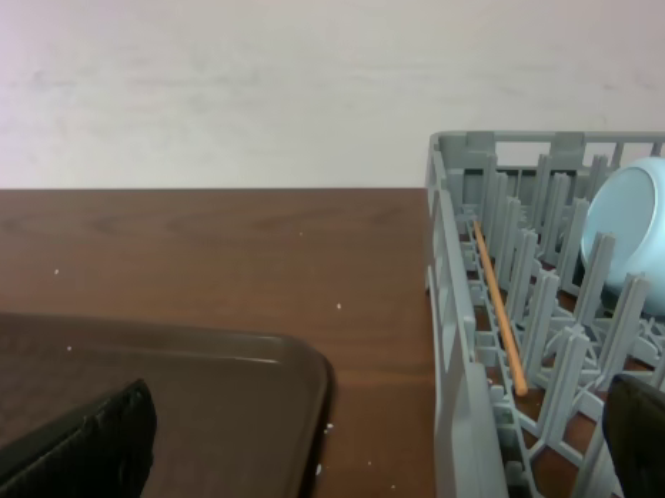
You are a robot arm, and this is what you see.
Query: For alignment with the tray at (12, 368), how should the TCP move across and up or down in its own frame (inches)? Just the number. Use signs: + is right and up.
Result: [-10.3, -5.9]
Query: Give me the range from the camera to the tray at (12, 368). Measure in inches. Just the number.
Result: 13.2
